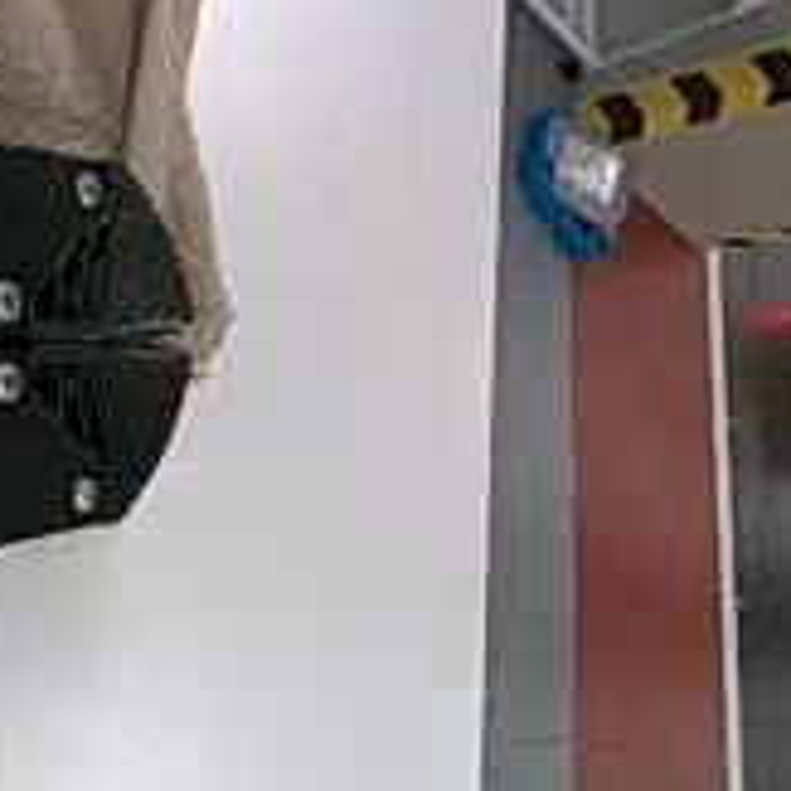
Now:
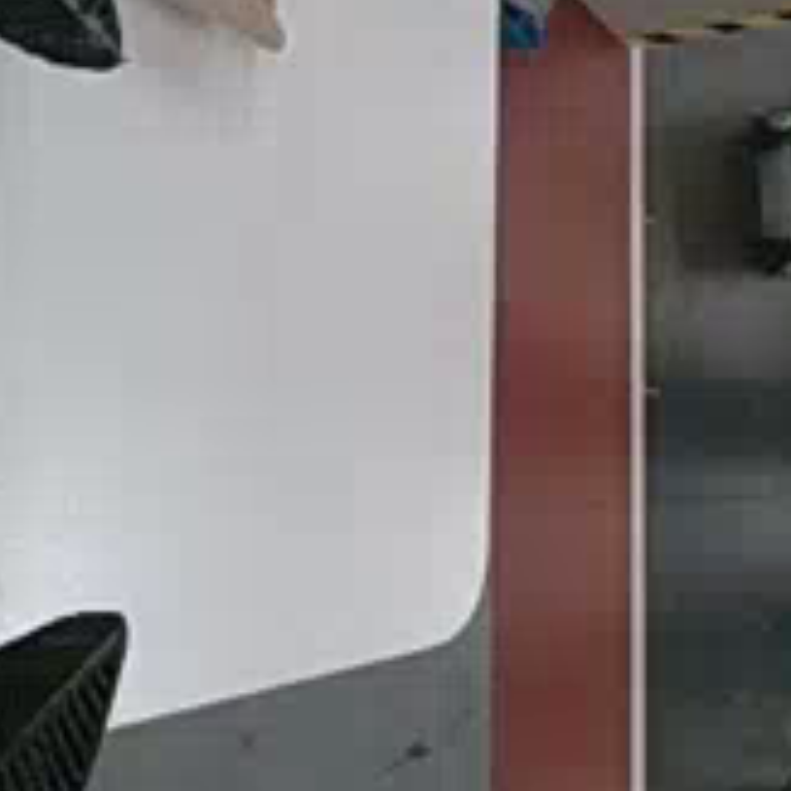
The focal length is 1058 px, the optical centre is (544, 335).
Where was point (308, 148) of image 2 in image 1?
[257, 402]
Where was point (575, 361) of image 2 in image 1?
[659, 574]
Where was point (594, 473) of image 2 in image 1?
[684, 694]
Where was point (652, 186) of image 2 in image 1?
[735, 390]
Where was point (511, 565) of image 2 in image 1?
out of view
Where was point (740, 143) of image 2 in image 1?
out of view
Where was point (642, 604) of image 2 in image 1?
out of view
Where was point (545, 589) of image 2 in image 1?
out of view
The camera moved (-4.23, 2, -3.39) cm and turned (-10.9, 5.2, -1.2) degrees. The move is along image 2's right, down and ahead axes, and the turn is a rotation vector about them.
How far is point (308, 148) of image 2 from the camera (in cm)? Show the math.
In image 1: (257, 402)
Lens distortion: small
With the camera's turn undone = (257, 402) rotated by (10.9, -5.2, 1.2) degrees = (149, 191)
Disparity in x = 149 - 308 = -159 px
Pixels from centre = 149 - 544 = -395 px
Depth = (focal length × move right - pixels from centre × move ahead) / disparity = (1058 × (-4.23) - (-395) × (-3.39)) / (-159) = (-4475.34 - 1339.05) / (-159) = -5814.39 / (-159) = 36.6 cm
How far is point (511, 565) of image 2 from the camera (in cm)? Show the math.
In image 1: out of view, so can't triangulate
Depth by eye ≈ 237.3 cm
